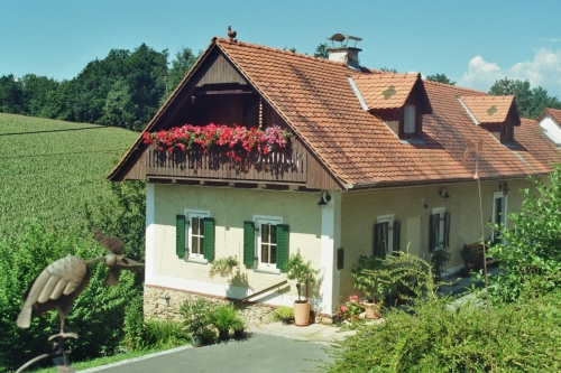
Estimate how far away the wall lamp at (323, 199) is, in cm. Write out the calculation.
Opposite edges: (324, 190), (324, 205)
Physical span ≈ 33.3 cm
Span in the image = 205 − 190 = 15 px
Focal length ≈ 690 px
Distance = focal length × physical span ÷ span in the image = 690 × 33.3 ÷ 15 = 1531.8 cm
